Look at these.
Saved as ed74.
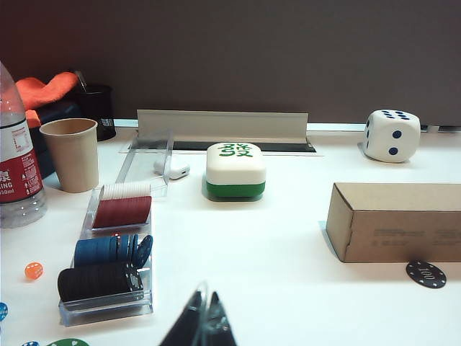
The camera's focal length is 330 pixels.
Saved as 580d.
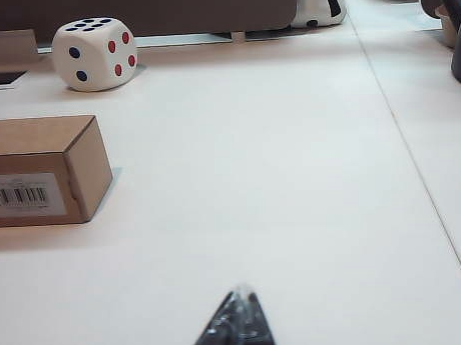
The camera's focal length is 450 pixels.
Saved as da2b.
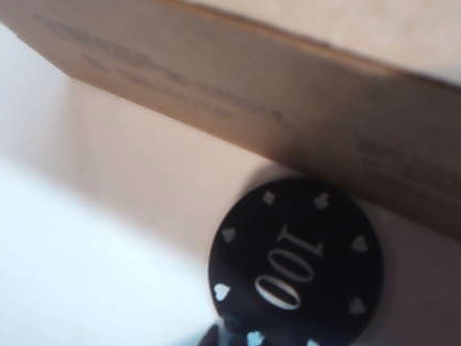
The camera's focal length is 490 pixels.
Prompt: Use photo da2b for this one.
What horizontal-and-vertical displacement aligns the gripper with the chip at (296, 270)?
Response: 1.4cm right, then 0.5cm up

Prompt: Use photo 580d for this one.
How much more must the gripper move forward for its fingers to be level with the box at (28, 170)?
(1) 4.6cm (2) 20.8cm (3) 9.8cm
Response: (2)

